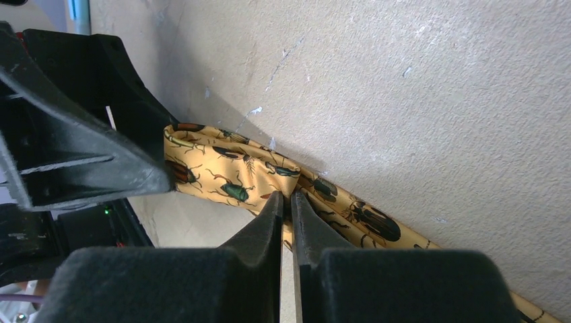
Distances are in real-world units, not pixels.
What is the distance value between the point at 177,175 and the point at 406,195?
123 millimetres

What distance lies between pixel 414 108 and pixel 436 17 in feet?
0.098

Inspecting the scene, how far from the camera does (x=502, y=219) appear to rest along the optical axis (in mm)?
92

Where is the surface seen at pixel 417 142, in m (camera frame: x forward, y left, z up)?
(0.106, -0.046, 0.009)

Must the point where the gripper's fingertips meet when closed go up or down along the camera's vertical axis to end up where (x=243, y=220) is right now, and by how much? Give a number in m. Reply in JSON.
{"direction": "down", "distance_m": 0.021}

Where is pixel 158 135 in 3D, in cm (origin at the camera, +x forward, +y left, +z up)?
(20.9, 9.5, 2.2)

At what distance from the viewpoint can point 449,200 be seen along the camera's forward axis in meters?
0.102

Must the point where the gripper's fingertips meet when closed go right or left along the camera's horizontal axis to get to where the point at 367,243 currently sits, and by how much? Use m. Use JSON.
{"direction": "right", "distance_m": 0.033}

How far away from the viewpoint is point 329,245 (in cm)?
8.0

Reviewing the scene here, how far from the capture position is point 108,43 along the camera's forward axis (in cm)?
20.5

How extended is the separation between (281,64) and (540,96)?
105 millimetres

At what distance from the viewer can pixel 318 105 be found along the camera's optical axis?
135 mm

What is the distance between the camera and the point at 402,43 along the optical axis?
0.340 feet

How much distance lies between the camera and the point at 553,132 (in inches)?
3.15

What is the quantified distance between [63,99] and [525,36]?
19.9 cm

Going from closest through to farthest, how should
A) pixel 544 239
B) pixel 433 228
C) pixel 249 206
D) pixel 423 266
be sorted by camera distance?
pixel 423 266 < pixel 544 239 < pixel 433 228 < pixel 249 206

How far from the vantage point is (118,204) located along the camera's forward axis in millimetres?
397

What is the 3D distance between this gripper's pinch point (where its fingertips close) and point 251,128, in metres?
0.049

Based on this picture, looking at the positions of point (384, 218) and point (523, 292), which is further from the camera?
point (384, 218)

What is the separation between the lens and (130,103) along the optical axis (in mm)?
208

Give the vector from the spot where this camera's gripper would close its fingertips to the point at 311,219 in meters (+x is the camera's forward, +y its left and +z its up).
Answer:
(-0.048, -0.009, -0.003)

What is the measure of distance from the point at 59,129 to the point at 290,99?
0.408 ft

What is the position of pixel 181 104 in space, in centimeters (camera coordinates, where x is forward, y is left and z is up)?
(22.9, 8.6, 4.9)

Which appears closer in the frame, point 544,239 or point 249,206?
point 544,239

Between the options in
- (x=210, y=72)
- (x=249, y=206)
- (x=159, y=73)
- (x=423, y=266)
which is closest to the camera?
(x=423, y=266)

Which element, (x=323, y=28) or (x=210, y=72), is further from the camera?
(x=210, y=72)

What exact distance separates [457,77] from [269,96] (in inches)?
3.60
